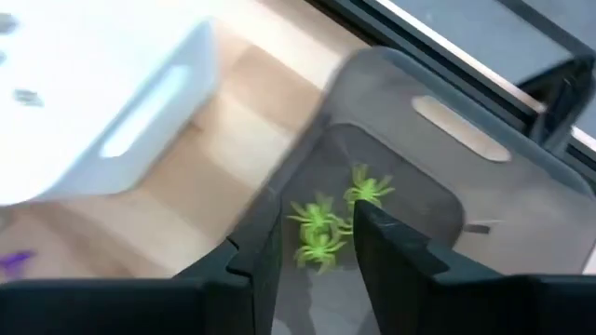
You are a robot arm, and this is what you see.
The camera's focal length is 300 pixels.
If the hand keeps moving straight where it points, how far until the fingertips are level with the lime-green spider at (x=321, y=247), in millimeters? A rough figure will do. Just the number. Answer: 69
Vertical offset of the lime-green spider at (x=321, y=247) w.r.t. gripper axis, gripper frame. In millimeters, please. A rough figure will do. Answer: down: 62
